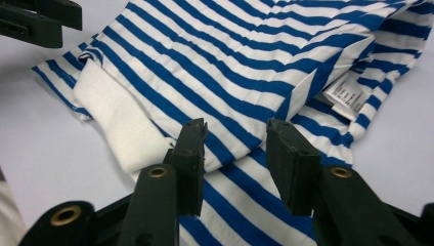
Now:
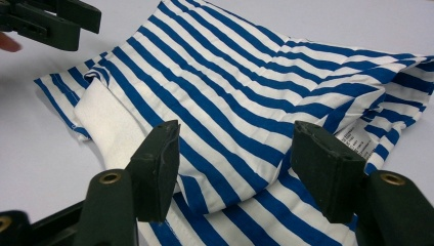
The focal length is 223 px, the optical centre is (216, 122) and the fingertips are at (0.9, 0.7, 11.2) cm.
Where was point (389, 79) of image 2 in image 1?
[378, 25]
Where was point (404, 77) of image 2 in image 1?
[399, 25]
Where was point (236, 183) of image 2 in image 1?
[231, 143]
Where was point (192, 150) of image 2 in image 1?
[187, 116]
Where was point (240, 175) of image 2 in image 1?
[234, 136]
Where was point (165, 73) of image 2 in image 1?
[156, 47]
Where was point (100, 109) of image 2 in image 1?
[97, 88]
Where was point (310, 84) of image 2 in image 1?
[300, 42]
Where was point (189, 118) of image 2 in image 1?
[183, 87]
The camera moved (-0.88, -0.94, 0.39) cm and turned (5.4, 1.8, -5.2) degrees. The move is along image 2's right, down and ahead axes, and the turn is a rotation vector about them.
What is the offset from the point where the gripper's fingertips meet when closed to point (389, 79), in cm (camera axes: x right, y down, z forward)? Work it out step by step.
Match in image 1: (378, 25)
Lens distortion: small
Without the rotation = (378, 25) rotated by (-5.4, -1.8, 5.2) degrees = (369, 65)
Parallax in x = 369 - 389 = -20 px
Pixels from centre = 369 - 216 = 153 px
Depth = (focal length * move right - pixels from centre * move ahead) / parallax = (223 * (-0.88) - 153 * 0.39) / (-20) = (-196.24 - 59.67) / (-20) = -255.91 / (-20) = 12.8 cm
Right of the camera = (x - centre x) * depth / focal length = (389 - 216) * 12.8 / 223 = 9.9 cm
Down from the camera = (y - centre y) * depth / focal length = (79 - 122) * 12.8 / 223 = -2.5 cm
Offset = (right, down, depth) - fingertips = (9.9, -2.5, 12.8) - (0.9, 0.7, 11.2) = (9.0, -3.2, 1.6) cm
Between the fingers? no
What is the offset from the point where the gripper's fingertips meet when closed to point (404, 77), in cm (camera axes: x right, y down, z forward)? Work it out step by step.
Match in image 1: (399, 25)
Lens distortion: small, but the shift is too small to rely on once the turn is undone
Depth ≈ 16.3 cm
Right of the camera ≈ 13.9 cm
Down from the camera ≈ -3.3 cm
Offset = (right, down, depth) - fingertips = (13.9, -3.3, 16.3) - (0.9, 0.7, 11.2) = (13.0, -4.0, 5.1) cm
Between the fingers? no
